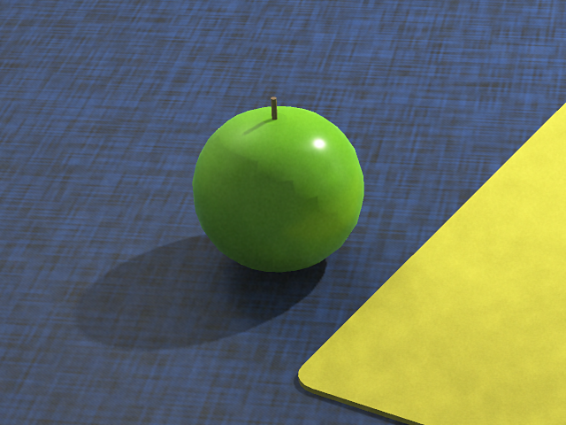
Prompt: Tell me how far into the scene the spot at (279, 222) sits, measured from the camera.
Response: 31.8 inches

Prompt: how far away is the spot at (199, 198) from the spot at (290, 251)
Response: 1.9 inches

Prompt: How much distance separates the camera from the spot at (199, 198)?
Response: 32.6 inches

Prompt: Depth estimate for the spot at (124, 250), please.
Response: 34.3 inches

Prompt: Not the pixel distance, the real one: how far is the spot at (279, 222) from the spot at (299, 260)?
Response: 1.0 inches

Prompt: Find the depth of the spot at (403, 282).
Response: 32.8 inches

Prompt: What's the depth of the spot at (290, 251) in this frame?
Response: 32.1 inches

